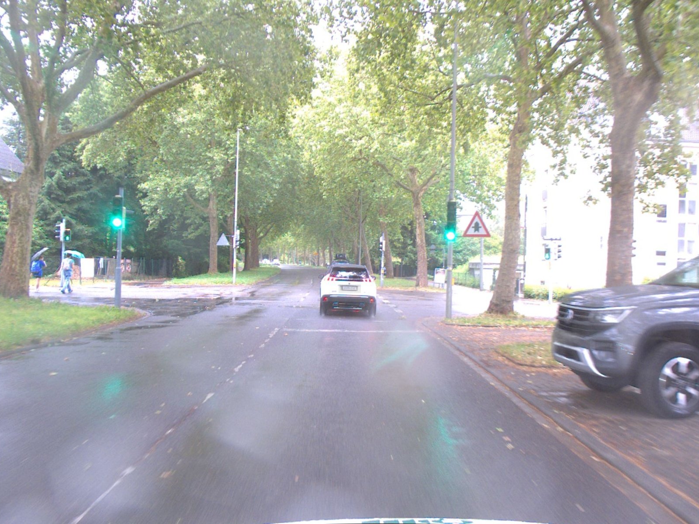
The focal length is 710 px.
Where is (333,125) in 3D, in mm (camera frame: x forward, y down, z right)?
(37778, -6986, -820)

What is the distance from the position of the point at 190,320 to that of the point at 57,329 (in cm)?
454

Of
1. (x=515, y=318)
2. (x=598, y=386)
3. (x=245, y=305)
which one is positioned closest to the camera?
(x=598, y=386)

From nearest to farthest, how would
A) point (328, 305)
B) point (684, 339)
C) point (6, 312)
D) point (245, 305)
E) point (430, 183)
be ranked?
point (684, 339) → point (6, 312) → point (328, 305) → point (245, 305) → point (430, 183)

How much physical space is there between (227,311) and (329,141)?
848 inches

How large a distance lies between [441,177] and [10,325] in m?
33.7

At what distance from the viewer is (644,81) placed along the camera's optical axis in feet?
39.0

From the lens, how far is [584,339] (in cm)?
778

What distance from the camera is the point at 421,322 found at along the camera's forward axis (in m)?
19.7

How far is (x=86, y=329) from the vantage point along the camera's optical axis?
15.4 metres

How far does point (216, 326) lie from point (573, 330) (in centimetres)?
1064

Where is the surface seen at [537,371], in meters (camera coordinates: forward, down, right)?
(10.16, 1.52, 2.74)

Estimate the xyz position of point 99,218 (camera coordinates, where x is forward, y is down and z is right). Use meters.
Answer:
(55.54, -3.19, -19.32)

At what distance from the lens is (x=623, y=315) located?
7.40m

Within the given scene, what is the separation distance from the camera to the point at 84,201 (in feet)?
181

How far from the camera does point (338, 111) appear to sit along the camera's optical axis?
37.5 metres

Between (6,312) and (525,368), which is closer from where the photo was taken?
(525,368)

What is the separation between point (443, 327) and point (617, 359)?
10317 millimetres

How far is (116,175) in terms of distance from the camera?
56.2 metres

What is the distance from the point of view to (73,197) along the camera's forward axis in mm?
51211

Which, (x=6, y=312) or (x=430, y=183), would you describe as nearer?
(x=6, y=312)

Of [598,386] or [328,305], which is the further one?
[328,305]

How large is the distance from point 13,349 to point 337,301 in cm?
1051
